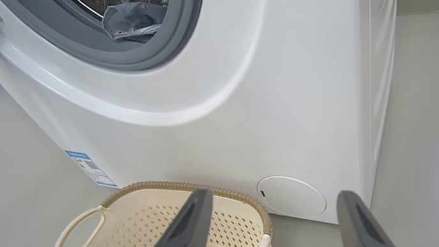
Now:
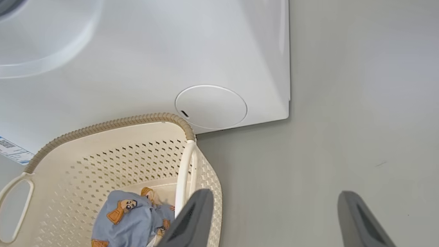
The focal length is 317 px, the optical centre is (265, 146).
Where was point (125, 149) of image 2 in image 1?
hidden
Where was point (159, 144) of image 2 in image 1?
[230, 218]
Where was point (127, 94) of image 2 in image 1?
[217, 162]
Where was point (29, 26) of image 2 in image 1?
[158, 85]
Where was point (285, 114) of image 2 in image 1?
hidden
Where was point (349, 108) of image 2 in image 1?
[432, 239]
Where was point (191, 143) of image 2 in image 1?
[269, 238]
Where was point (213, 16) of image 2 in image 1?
[329, 126]
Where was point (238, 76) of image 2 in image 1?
[330, 180]
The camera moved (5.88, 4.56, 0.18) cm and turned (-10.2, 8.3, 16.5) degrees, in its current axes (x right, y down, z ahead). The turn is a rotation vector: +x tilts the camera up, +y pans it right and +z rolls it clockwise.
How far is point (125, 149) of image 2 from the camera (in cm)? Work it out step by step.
Match in image 1: hidden, so can't triangulate
Depth ≈ 48.1 cm
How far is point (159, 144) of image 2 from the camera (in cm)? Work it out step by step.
Match in image 1: (230, 218)
Lens distortion: small
With the camera's turn undone = (230, 218) rotated by (10.2, -8.3, -16.5) degrees = (199, 175)
Disparity in x = 199 - 159 = 40 px
Pixels from centre = 199 - 265 = -66 px
Depth = (focal length * move right - pixels from centre * move ahead) / disparity = (317 * 5.88 - (-66) * 0.18) / 40 = (1863.96 - (-11.88)) / 40 = 1875.84 / 40 = 46.9 cm
